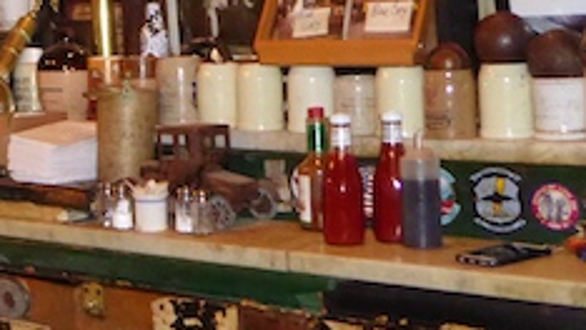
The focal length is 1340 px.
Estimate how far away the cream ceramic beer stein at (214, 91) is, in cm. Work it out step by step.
Opposite edges: (216, 62), (216, 124)
Real span ≈ 15.4 cm
Span in the image = 124 - 62 = 62 px
Distance from the camera = focal length · real span / span in the image = 1340 · 15.4 / 62 = 332.8 cm
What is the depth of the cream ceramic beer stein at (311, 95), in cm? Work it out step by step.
Opposite edges: (303, 66), (303, 132)
Real span ≈ 15.8 cm
Span in the image = 132 - 66 = 66 px
Distance from the camera = focal length · real span / span in the image = 1340 · 15.8 / 66 = 320.8 cm
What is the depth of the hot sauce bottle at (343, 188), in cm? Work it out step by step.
Opposite edges: (343, 114), (343, 246)
Real span ≈ 27.9 cm
Span in the image = 246 - 114 = 132 px
Distance from the camera = focal length · real span / span in the image = 1340 · 27.9 / 132 = 283.2 cm
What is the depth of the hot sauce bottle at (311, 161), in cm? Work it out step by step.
Opposite edges: (316, 106), (305, 228)
Real span ≈ 27.0 cm
Span in the image = √((316 - 305)² + (228 - 106)²) = 122 px
Distance from the camera = focal length · real span / span in the image = 1340 · 27.0 / 122 = 296.6 cm
